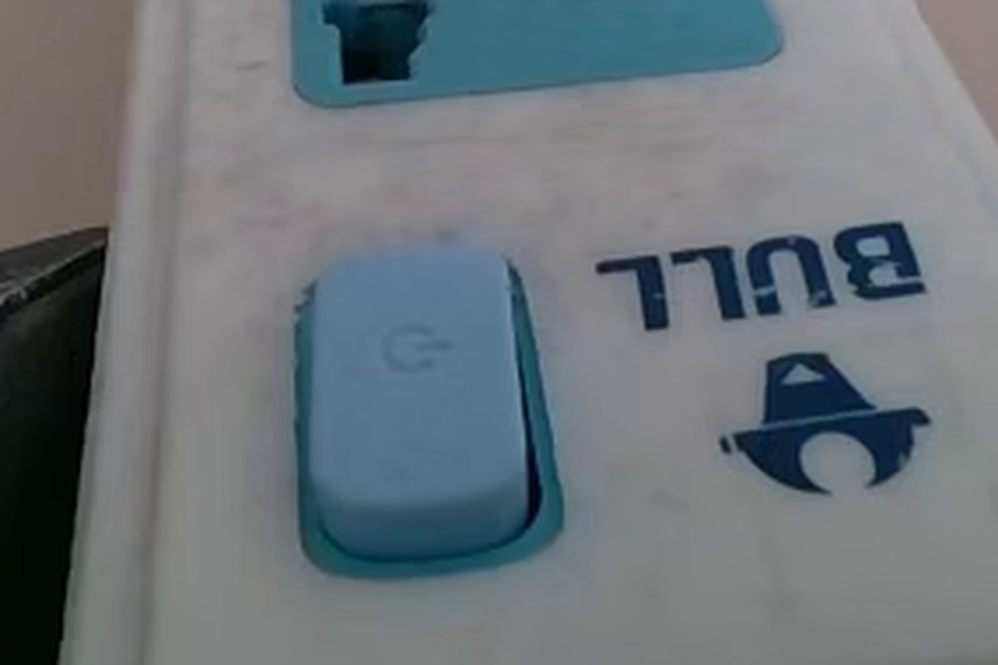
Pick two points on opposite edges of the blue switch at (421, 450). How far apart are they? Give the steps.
Actual size ≈ 1.6 cm
Edges: (407, 247), (430, 568)
Apparent size = √((430 - 407)² + (568 - 247)²) = 322 px
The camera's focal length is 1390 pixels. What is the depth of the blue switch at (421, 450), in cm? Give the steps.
Distance from the camera = focal length × actual size / apparent size = 1390 × 1.6 / 322 = 6.9 cm
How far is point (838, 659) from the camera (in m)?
0.06
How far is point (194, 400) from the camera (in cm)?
6.9
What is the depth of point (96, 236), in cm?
8.9
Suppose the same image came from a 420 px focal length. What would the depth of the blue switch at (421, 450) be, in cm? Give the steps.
Distance from the camera = focal length × actual size / apparent size = 420 × 1.6 / 322 = 2.1 cm
